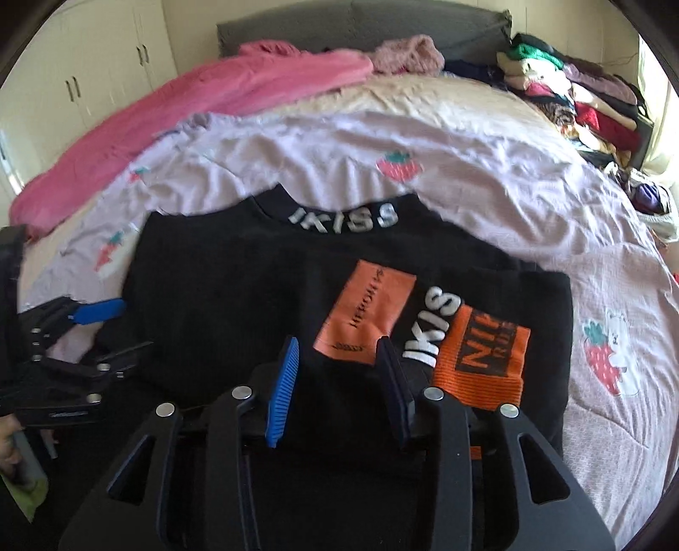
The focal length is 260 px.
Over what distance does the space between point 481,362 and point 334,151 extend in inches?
11.95

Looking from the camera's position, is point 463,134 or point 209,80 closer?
point 463,134

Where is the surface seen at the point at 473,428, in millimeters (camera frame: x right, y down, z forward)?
(43, 47, 64)

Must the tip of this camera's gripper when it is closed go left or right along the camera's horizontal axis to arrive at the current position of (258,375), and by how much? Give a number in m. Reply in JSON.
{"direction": "left", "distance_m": 0.030}

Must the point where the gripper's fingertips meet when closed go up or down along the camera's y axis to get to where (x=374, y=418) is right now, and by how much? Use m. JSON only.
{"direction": "down", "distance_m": 0.036}

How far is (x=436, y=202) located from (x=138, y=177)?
1.995 ft

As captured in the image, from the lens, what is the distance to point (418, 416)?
70 mm

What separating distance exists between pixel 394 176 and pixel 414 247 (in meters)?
0.123

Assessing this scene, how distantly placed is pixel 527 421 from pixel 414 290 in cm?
11.2

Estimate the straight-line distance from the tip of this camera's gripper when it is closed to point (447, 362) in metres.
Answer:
0.061

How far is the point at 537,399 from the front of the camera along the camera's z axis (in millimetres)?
109

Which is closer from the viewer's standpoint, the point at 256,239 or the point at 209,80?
the point at 256,239

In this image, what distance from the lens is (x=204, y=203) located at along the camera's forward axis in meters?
0.279

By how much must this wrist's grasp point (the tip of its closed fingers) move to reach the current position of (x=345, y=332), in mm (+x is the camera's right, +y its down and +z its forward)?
(4, -5, 24)

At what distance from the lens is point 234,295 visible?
17.0cm

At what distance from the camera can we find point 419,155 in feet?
0.972

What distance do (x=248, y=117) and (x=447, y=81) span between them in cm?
96.2

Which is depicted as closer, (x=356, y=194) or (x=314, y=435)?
(x=314, y=435)

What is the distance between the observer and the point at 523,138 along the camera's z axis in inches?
17.14

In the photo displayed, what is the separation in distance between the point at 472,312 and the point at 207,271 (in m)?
0.187

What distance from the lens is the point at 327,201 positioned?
259 mm

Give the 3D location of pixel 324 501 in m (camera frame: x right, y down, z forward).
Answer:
(-0.007, 0.115, 0.098)

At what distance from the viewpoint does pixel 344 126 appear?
37.4 cm

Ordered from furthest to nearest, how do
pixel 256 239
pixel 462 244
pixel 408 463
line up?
pixel 256 239
pixel 462 244
pixel 408 463

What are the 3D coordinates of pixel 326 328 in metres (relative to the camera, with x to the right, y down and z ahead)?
(-0.006, 0.030, 0.154)

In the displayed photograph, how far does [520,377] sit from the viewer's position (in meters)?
0.113

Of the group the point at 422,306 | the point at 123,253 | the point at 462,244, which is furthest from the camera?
the point at 123,253
